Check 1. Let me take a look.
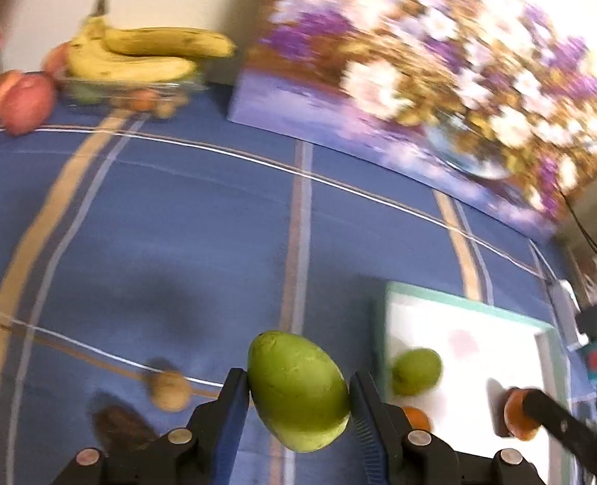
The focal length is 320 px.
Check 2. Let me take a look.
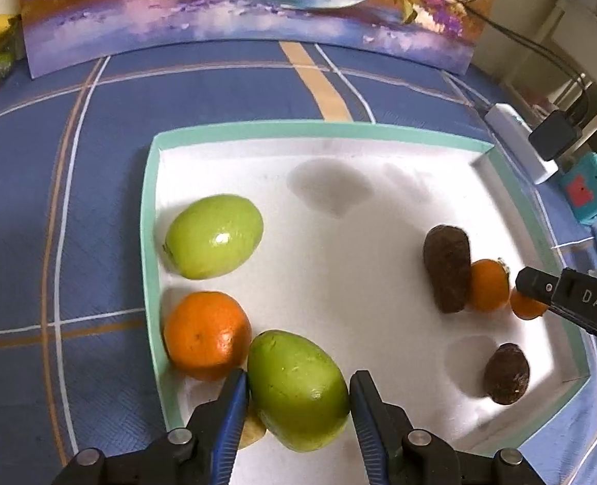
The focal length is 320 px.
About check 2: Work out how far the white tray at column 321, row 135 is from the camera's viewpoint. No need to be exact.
approx. 211 mm
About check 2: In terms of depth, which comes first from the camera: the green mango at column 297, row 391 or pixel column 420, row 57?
the green mango at column 297, row 391
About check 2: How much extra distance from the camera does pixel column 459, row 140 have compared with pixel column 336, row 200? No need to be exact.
approx. 38 mm
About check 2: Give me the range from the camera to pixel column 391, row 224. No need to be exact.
approx. 207 mm
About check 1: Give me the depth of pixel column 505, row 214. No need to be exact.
approx. 444 mm
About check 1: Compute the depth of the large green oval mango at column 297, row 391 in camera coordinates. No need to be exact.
approx. 97 mm
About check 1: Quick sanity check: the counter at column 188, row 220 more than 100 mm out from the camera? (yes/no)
yes
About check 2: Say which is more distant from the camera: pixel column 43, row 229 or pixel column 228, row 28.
pixel column 228, row 28
